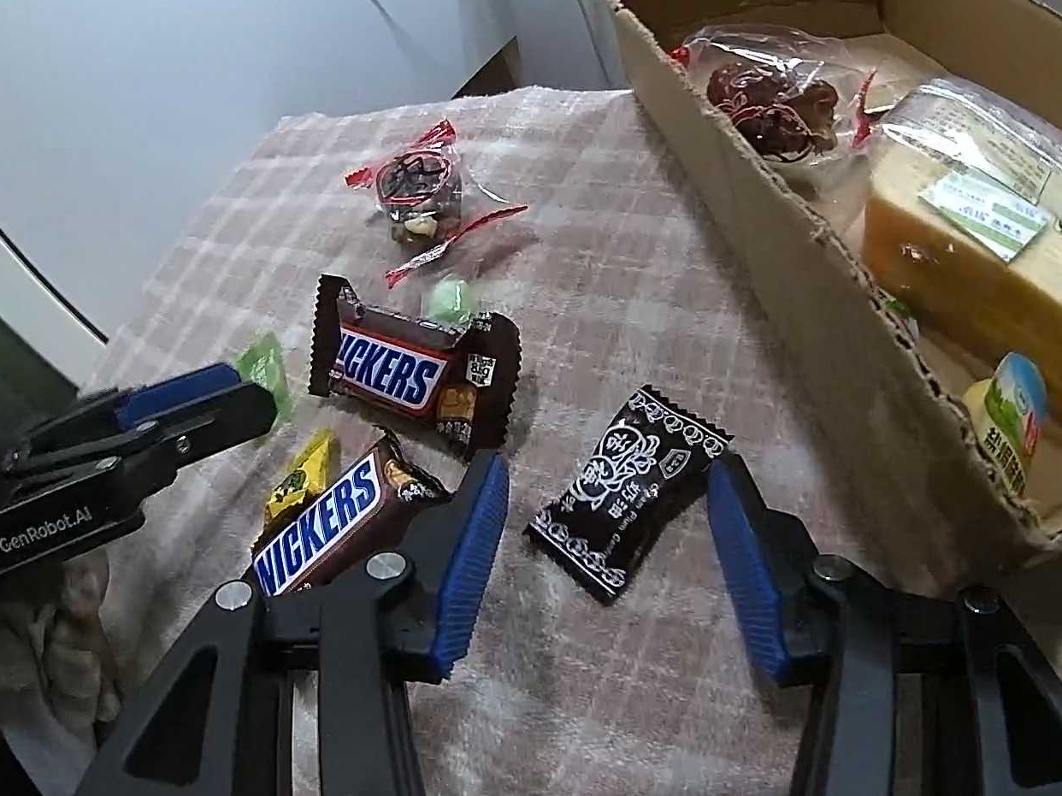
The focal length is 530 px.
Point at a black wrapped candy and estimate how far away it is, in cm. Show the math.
Location: (624, 503)
Edge pixels: (589, 458), (667, 519)
Apparent size = √((667 − 589)² + (519 − 458)²) = 99 px
Real size ≈ 2.4 cm
Distance = focal length × real size / apparent size = 530 × 2.4 / 99 = 12.8 cm
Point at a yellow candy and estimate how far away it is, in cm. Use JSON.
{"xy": [303, 477], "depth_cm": 13.2}
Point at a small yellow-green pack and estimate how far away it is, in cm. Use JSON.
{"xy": [1009, 409], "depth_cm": 8.3}
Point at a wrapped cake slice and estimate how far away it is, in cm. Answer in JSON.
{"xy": [1026, 255], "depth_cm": 9.4}
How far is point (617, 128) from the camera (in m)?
0.22
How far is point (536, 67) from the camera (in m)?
0.69
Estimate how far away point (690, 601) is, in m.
0.11
